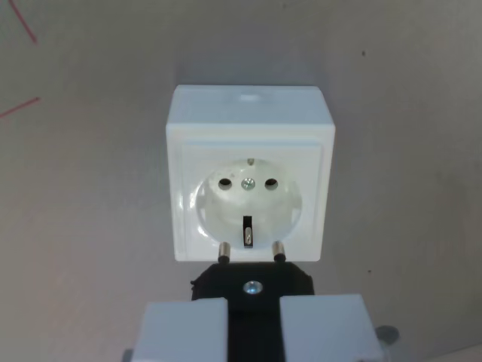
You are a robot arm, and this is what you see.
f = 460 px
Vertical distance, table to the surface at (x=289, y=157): 5.2 cm
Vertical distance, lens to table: 19.9 cm
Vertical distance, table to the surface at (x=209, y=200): 4.2 cm
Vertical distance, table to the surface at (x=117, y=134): 0.0 cm
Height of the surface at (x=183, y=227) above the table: 5.0 cm
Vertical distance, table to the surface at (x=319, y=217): 5.1 cm
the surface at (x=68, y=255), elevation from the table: 0.0 cm
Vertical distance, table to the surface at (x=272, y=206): 3.7 cm
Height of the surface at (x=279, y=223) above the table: 4.4 cm
